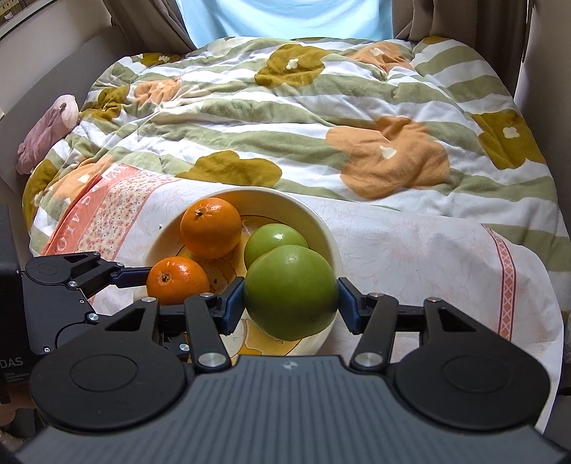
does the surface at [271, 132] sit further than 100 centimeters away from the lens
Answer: No
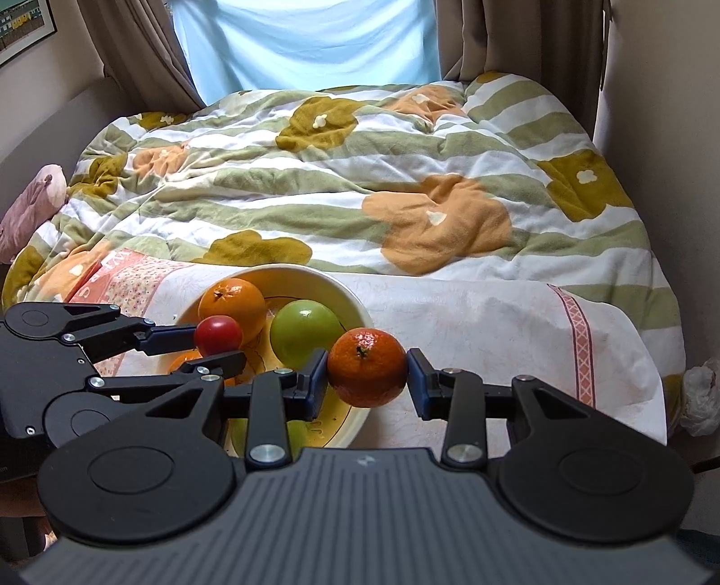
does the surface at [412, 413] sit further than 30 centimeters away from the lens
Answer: No
